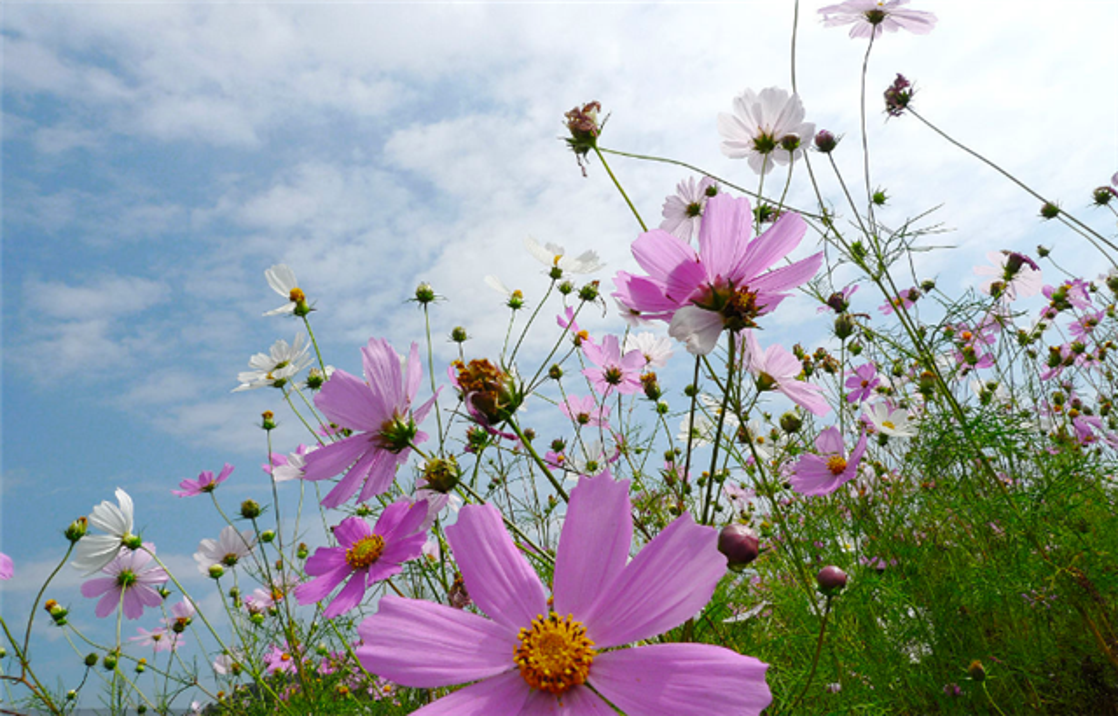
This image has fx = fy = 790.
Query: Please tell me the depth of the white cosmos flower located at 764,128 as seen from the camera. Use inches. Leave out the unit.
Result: 18.4
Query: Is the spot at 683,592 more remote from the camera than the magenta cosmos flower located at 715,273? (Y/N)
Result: N
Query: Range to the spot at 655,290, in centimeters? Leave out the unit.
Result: 24.8
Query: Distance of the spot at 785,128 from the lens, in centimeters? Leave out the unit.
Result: 45.7
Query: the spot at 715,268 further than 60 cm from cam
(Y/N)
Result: N
